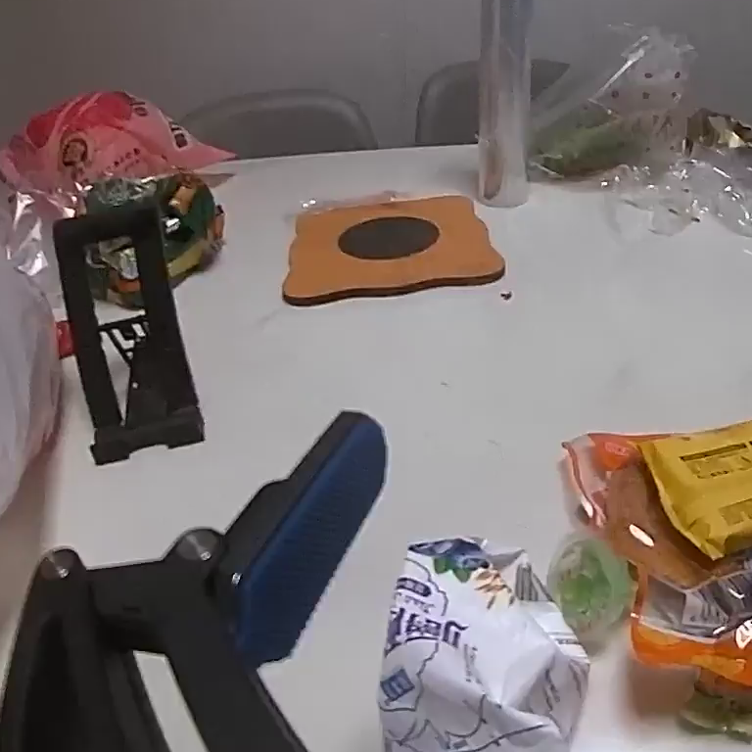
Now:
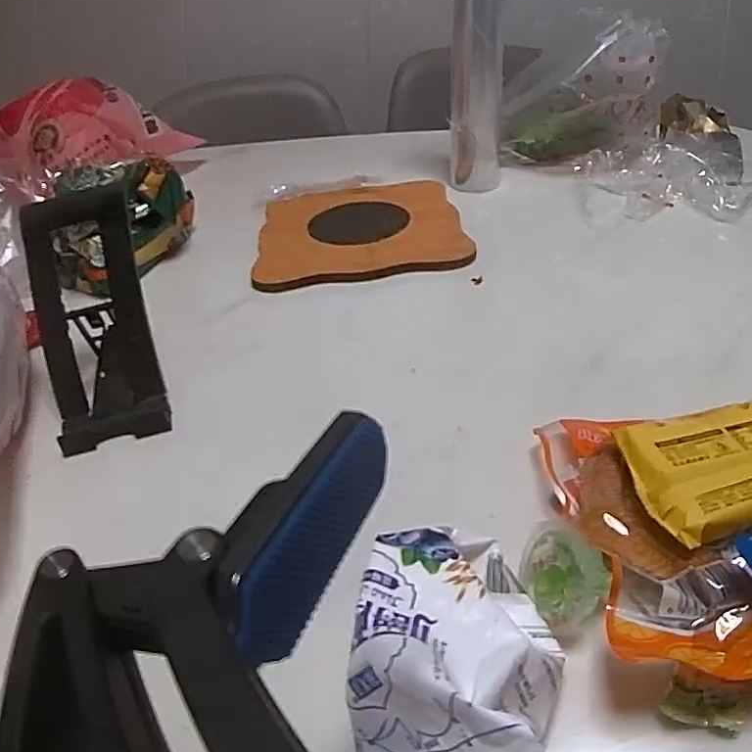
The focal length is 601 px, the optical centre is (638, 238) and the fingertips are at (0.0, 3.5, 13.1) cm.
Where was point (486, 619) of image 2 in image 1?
[515, 625]
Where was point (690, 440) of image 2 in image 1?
[715, 453]
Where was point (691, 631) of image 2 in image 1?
[713, 638]
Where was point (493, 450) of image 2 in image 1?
[523, 464]
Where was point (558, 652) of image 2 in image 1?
[584, 658]
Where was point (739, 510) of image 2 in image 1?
out of view
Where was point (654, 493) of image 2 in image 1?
[679, 506]
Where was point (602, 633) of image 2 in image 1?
[627, 639]
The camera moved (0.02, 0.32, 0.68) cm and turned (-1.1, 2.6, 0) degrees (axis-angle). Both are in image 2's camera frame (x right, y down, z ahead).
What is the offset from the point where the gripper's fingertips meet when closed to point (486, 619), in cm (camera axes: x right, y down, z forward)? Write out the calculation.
Same point in image 1: (515, 625)
Lens distortion: too large to triangulate
Estimated depth ≈ 16.0 cm
Right of the camera ≈ -4.9 cm
Down from the camera ≈ 12.2 cm
Offset = (right, down, depth) - fingertips = (-4.9, 12.2, 16.0) - (0.0, 3.5, 13.1) = (-4.9, 8.7, 2.9) cm
Between the fingers? no
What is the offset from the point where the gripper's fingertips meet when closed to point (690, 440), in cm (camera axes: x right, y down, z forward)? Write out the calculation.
Same point in image 1: (715, 453)
Lens distortion: small
Corrected for the turn = (715, 453) rotated by (1.1, -2.6, 0) degrees = (687, 439)
Shift in x = 687 - 690 = -3 px, too small to triangulate
Estimated depth ≈ 25.9 cm
Right of the camera ≈ 2.3 cm
Down from the camera ≈ 9.1 cm
Offset = (right, down, depth) - fingertips = (2.3, 9.1, 25.9) - (0.0, 3.5, 13.1) = (2.3, 5.6, 12.8) cm
Between the fingers? no
